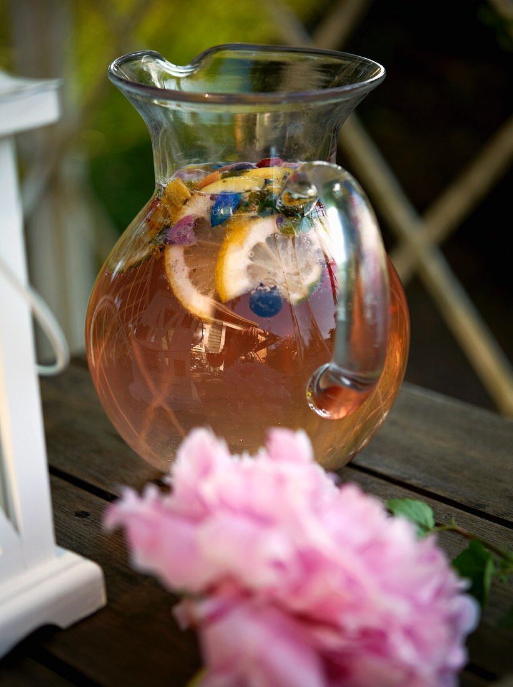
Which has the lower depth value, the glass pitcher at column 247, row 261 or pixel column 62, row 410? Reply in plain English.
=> That's the glass pitcher at column 247, row 261.
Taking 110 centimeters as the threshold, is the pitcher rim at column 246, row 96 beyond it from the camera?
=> No.
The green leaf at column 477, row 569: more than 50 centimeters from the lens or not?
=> Yes.
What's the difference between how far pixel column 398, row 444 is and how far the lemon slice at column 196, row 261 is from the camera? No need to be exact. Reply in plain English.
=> Around 17 centimeters, I think.
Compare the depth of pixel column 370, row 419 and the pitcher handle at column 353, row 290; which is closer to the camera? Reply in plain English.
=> Pretty sure it's the pitcher handle at column 353, row 290.
